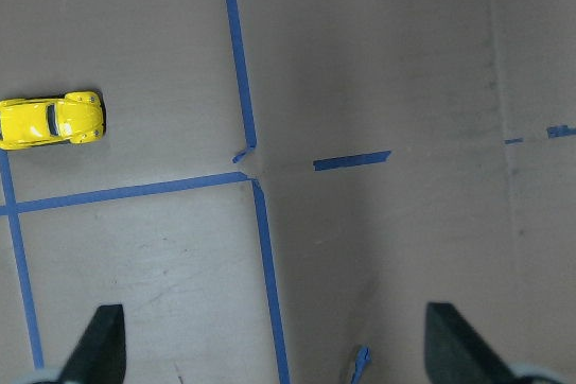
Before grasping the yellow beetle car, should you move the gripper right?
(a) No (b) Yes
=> a
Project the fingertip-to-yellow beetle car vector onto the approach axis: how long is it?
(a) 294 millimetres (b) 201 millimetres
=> a
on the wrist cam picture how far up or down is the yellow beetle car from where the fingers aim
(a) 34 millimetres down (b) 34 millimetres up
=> b
